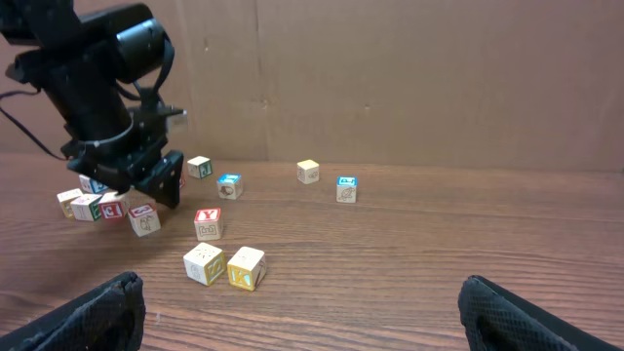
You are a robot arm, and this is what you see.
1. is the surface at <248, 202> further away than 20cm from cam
Yes.
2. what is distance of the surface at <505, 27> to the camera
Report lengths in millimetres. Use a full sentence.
The distance from the camera to the surface at <505, 27> is 497mm.
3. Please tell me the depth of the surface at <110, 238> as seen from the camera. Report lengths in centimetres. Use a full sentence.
From the lens, the surface at <110, 238> is about 42.2cm away.
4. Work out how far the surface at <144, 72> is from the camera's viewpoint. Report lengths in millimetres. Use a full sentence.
The distance between the lens and the surface at <144, 72> is 326mm.
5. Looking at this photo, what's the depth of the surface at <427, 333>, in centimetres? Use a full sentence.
The camera sees the surface at <427, 333> at a depth of 28.2cm.
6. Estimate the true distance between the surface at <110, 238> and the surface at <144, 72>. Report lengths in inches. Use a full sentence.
Measured point to point, the surface at <110, 238> and the surface at <144, 72> are 9.3in apart.
